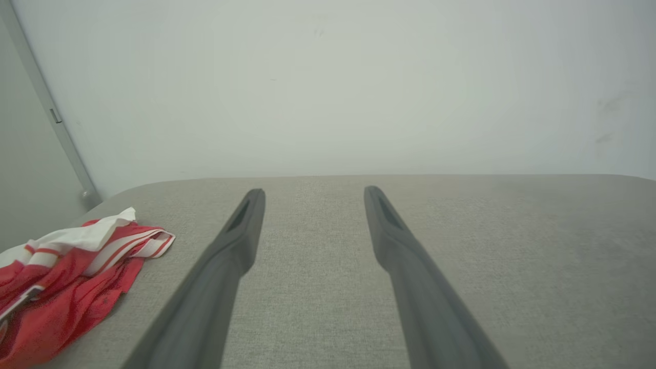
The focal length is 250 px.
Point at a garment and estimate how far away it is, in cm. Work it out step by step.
Pixel: (69, 272)
Endpoints: (62, 229), (95, 325)
Size in pixels = √((95 − 62)² + (325 − 229)²) = 102 px
Real size ≈ 9.1 cm
Depth = focal length × real size ÷ size in pixels = 250 × 9.1 ÷ 102 = 22.3 cm
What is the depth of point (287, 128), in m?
0.62
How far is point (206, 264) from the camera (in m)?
0.07
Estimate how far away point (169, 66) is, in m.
0.56
